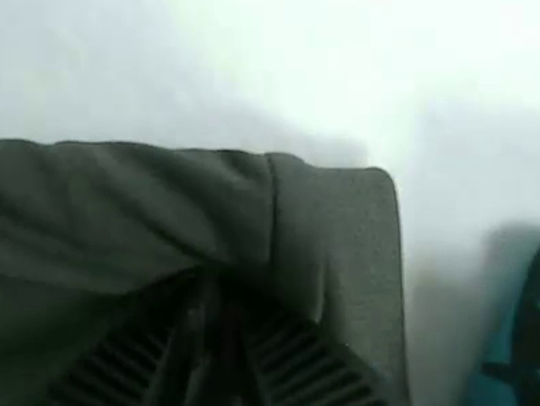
> Please report the distance between the lens and pixel (3, 156). [cm]
Pixel (3, 156) sits about 11.0 cm away.
> What depth would a depth sensor at the camera report for pixel (322, 100) (cm)?
Approximately 11.4 cm.
> Give the depth of pixel (110, 364) relative to the camera. [cm]
The depth is 9.8 cm.
> Distance of pixel (265, 299) from the lens (cm)?
Its depth is about 11.6 cm.
> What distance separates pixel (447, 80) from the camera (cm)?
11.4 cm or so.
